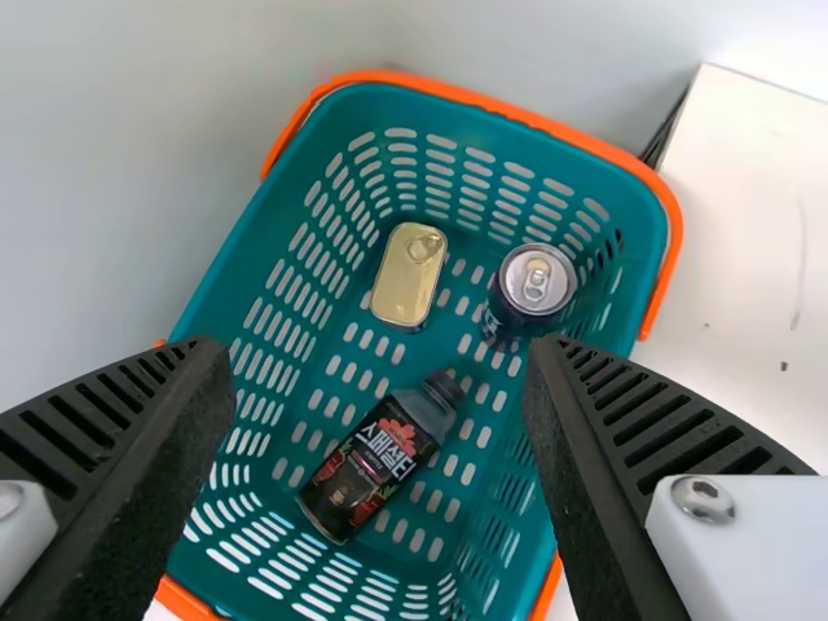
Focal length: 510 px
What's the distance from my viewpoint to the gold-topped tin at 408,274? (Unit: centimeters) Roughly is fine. The gold-topped tin at 408,274 sits about 47 cm away.
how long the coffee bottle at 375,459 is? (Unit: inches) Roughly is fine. That's around 6 in.
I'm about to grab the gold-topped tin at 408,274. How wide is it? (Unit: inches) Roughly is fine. Approximately 2 in.
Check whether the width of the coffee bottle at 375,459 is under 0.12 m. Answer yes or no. Yes.
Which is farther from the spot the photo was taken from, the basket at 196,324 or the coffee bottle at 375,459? The coffee bottle, by depth.
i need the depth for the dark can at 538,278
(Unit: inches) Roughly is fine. 14 in or so.
